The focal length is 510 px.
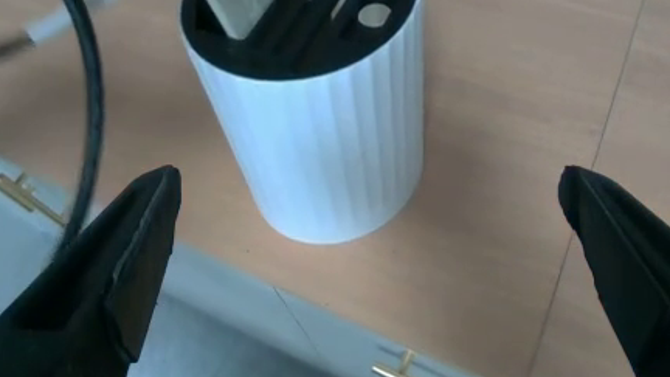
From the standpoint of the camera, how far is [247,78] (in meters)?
0.285

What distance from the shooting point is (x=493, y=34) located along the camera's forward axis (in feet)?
1.865

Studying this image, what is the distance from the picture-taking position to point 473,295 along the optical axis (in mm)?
409

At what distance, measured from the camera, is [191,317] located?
4.208 feet

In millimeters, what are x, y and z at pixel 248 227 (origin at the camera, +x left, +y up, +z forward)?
(81, -37, 472)

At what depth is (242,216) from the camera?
0.480 m

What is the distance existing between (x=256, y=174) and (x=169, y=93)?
26.0 cm

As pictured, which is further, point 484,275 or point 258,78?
point 484,275

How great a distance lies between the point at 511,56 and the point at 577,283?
10.31 inches

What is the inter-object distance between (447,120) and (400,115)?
177 millimetres

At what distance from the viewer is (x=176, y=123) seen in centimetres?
55.7

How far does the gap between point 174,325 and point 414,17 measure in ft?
3.862

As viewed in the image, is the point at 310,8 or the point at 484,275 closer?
the point at 310,8

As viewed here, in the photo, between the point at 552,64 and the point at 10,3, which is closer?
the point at 552,64

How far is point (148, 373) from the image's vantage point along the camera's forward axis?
48.42 inches

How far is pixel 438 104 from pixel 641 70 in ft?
0.693

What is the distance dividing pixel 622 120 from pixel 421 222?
22.6 centimetres

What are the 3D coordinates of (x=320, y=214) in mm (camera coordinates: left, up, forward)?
(12, -22, 405)

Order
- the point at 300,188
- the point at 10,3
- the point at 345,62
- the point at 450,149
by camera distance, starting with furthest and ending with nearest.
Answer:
1. the point at 10,3
2. the point at 450,149
3. the point at 300,188
4. the point at 345,62

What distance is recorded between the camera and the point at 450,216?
45.1 centimetres

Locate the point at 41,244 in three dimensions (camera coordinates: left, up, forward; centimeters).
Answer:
(73.3, -14.0, 125.3)

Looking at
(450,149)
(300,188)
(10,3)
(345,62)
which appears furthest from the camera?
(10,3)

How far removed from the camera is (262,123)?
315mm
